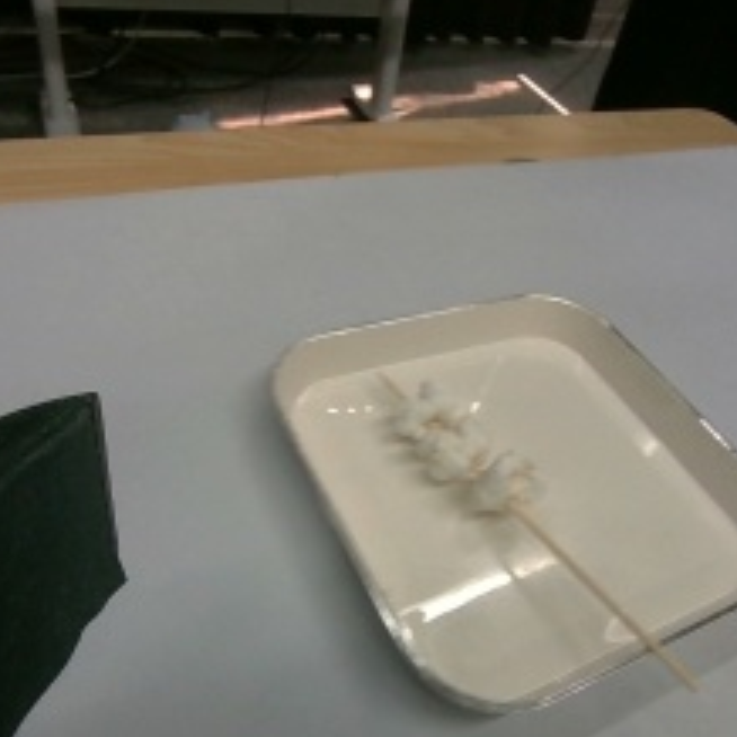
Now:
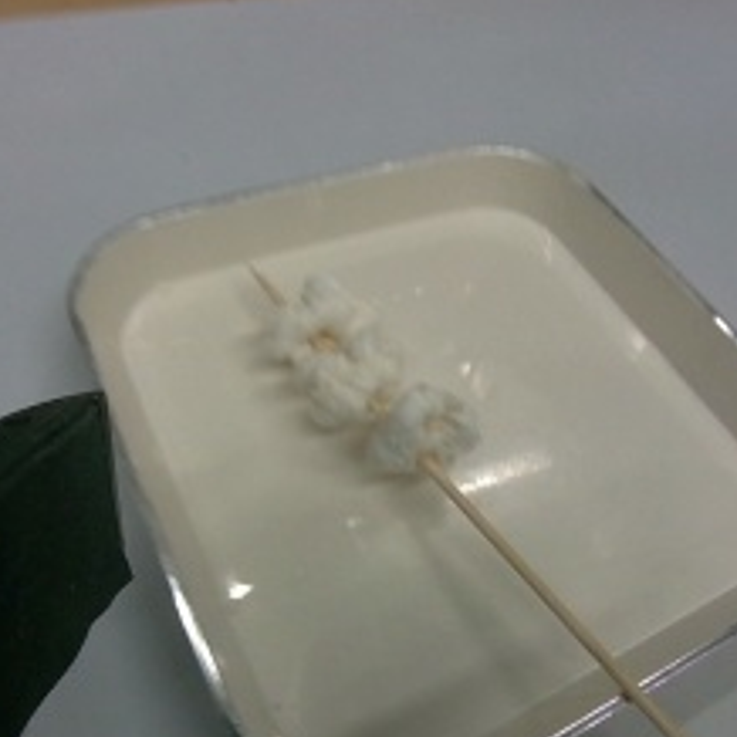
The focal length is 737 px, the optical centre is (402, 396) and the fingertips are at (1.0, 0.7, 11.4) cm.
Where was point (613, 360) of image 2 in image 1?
[628, 444]
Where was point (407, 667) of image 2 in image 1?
[501, 635]
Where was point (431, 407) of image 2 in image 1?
[515, 466]
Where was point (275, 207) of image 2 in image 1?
[399, 332]
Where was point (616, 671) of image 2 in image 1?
[644, 634]
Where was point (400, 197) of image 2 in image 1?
[480, 328]
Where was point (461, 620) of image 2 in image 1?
[534, 608]
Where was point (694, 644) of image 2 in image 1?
[692, 621]
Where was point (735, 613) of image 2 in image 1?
[718, 606]
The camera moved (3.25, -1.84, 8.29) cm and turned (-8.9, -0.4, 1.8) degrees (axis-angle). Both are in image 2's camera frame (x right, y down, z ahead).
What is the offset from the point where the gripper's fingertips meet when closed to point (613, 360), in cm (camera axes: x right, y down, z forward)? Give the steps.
Same point in image 1: (628, 444)
Lens distortion: small
Corrected for the turn = (628, 444) rotated by (8.9, 0.4, -1.8) degrees = (634, 322)
Shift in y = 322 - 360 = -38 px
Pixels from centre = 322 - 396 = -74 px
Depth = (focal length * move down - pixels from centre * move ahead) / shift = (737 * (-1.84) - (-74) * 8.29) / (-38) = (-1356.08 - (-613.46)) / (-38) = -742.62 / (-38) = 19.5 cm
Right of the camera = (x - centre x) * depth / focal length = (613 - 402) * 19.5 / 737 = 5.6 cm
Down from the camera = (y - centre y) * depth / focal length = (360 - 396) * 19.5 / 737 = -1.0 cm
From the fingertips = (right, down, depth) - fingertips = (5.6, -1.0, 19.5) - (1.0, 0.7, 11.4) = (4.6, -1.7, 8.1) cm
If I closed now, would that point be between the fingertips? no
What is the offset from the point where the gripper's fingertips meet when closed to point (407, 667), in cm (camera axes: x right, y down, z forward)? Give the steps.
Same point in image 1: (501, 635)
Lens distortion: small
Corrected for the turn = (501, 635) rotated by (8.9, 0.4, -1.8) degrees = (508, 511)
Shift in y = 511 - 667 = -156 px
Pixels from centre = 511 - 396 = 115 px
Depth = (focal length * move down - pixels from centre * move ahead) / shift = (737 * (-1.84) - 115 * 8.29) / (-156) = (-1356.08 - 953.35) / (-156) = -2309.43 / (-156) = 14.8 cm
Right of the camera = (x - centre x) * depth / focal length = (407 - 402) * 14.8 / 737 = 0.1 cm
Down from the camera = (y - centre y) * depth / focal length = (667 - 396) * 14.8 / 737 = 5.4 cm
From the fingertips = (right, down, depth) - fingertips = (0.1, 5.4, 14.8) - (1.0, 0.7, 11.4) = (-0.9, 4.7, 3.4) cm
If I closed now, would that point be between the fingertips? no
